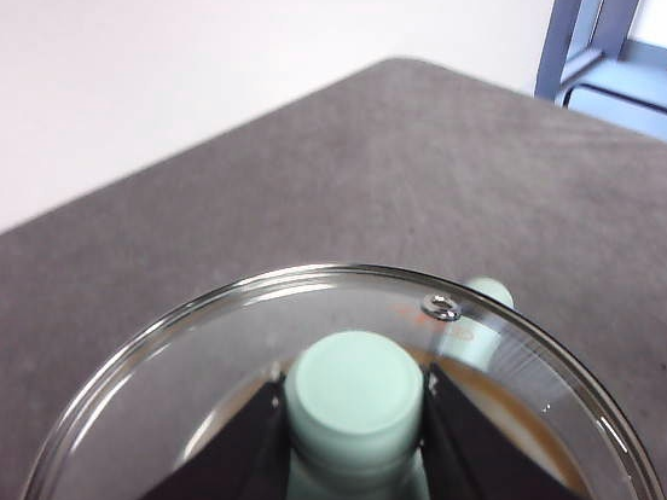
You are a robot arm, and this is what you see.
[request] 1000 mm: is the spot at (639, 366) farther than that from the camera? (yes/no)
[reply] no
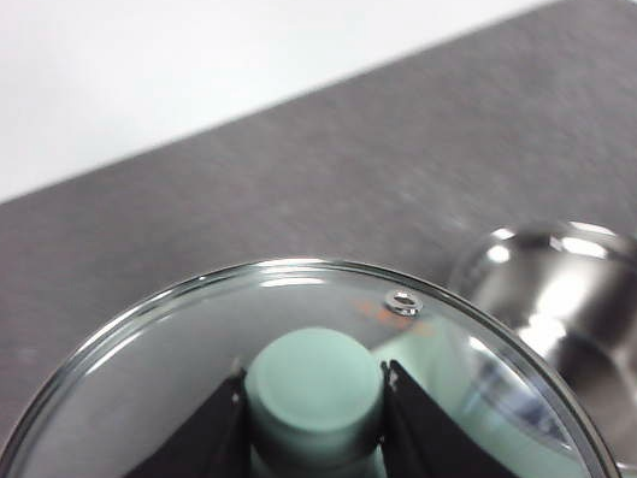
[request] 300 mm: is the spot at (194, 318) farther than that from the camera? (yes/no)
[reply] no
